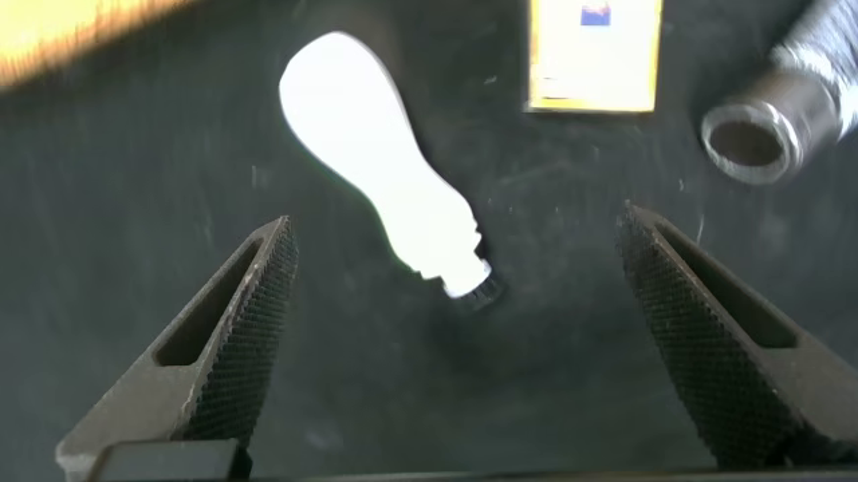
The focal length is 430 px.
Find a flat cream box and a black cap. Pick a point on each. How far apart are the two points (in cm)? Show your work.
Flat cream box: at (594, 54), depth ≈ 21.3 cm
Black cap: at (479, 293), depth ≈ 23.2 cm
Offset across the image ≈ 13.2 cm
Depth offset = 23.2 − 21.3 = 1.9 cm
Total distance = √(offset across the image² + depth offset²) = √(13.2² + 1.9²) = 13.3 cm
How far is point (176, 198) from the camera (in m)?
0.233
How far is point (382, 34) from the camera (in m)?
0.227
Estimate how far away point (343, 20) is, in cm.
22.7
